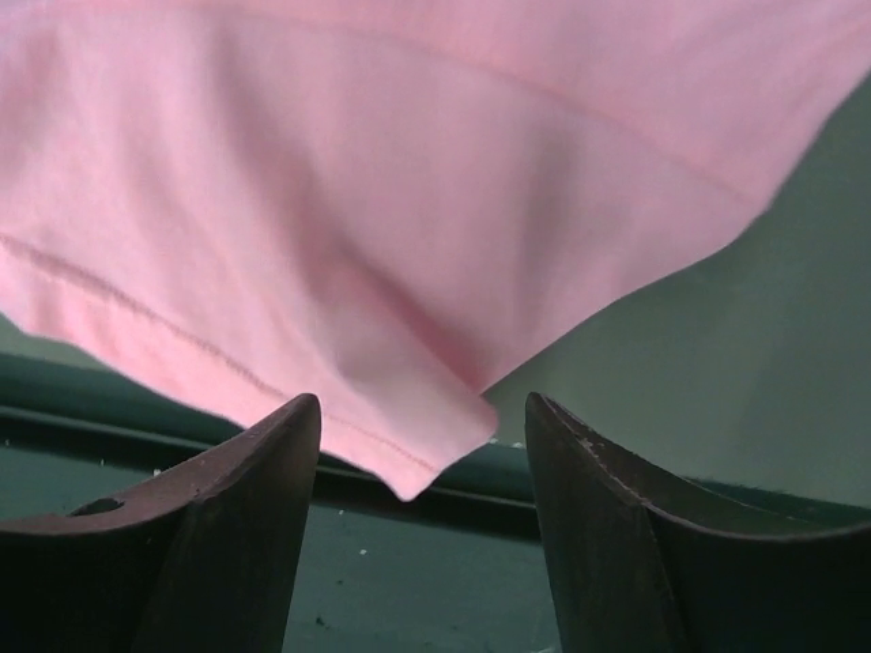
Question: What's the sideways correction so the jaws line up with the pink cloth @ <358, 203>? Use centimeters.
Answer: left by 1.7 centimeters

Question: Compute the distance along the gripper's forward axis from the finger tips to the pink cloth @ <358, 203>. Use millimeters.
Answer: 41 millimeters

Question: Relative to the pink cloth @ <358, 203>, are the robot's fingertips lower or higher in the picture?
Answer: lower

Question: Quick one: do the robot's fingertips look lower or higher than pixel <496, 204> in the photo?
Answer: lower

